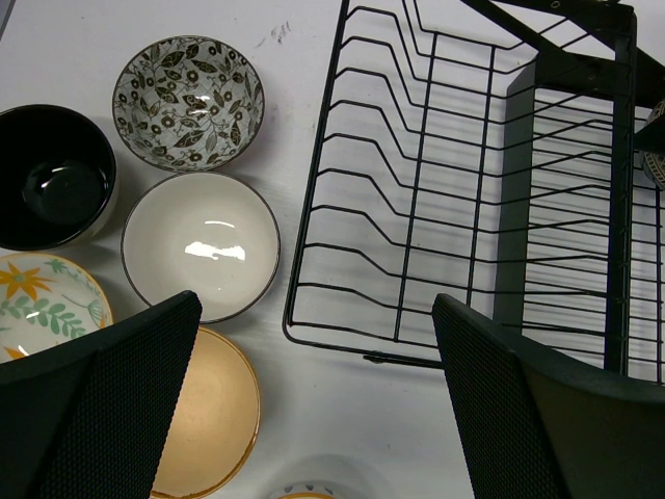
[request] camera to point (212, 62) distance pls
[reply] 0.348 metres.
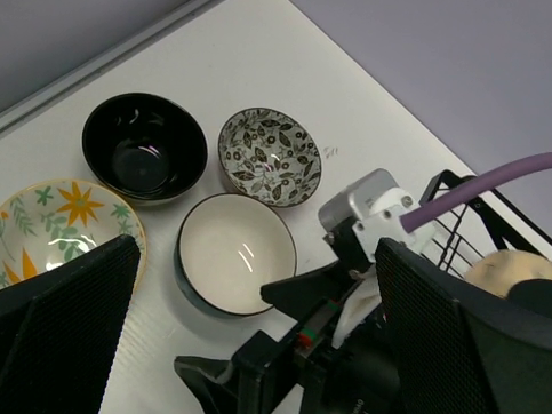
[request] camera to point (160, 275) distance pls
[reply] 0.427 metres.
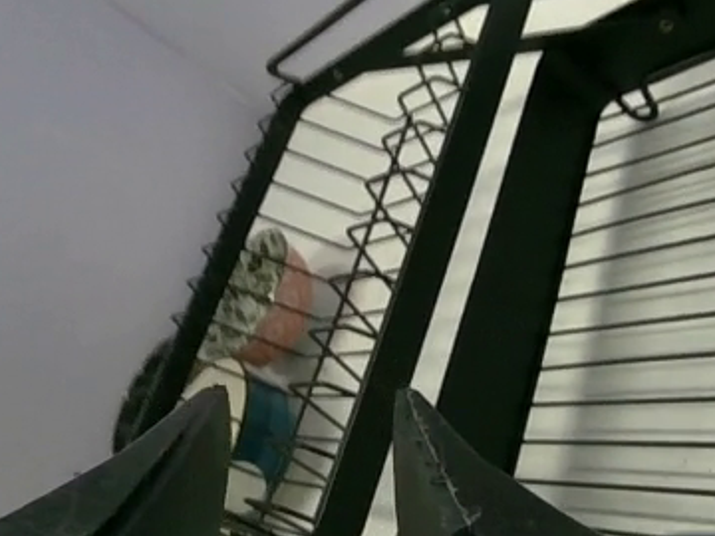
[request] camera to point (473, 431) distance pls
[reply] 0.335 metres.
